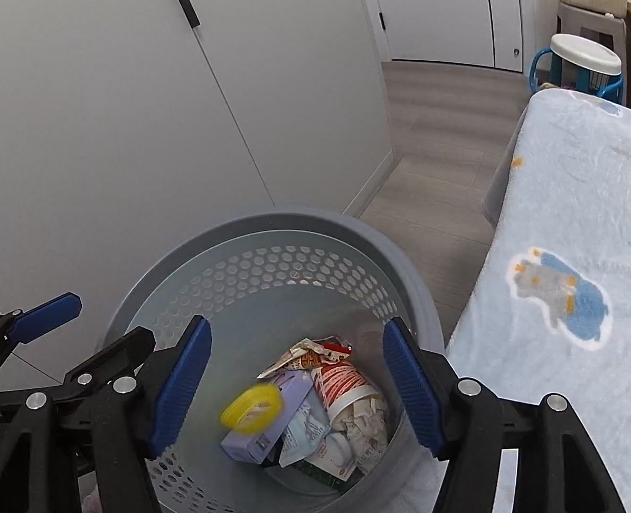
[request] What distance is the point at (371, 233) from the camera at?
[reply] Estimated at 22.7 cm.
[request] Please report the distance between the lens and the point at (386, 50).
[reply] Close to 160.2 cm.
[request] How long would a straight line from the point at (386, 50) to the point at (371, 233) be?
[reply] 186.1 cm or so.
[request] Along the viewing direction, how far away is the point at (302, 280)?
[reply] Roughly 32.4 cm from the viewpoint.
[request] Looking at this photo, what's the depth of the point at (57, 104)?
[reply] Looks like 26.4 cm.
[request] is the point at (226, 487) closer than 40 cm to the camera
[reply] yes
